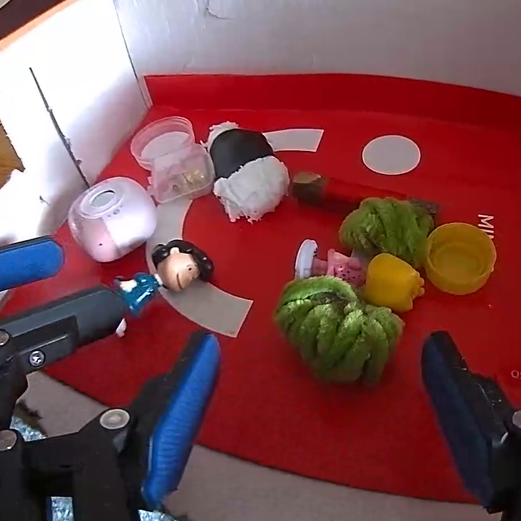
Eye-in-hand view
> Compared with the green yarn ball, is the yellow cup on the right or the left in the picture?
right
> width of the green yarn ball more than 1.5 cm?
yes
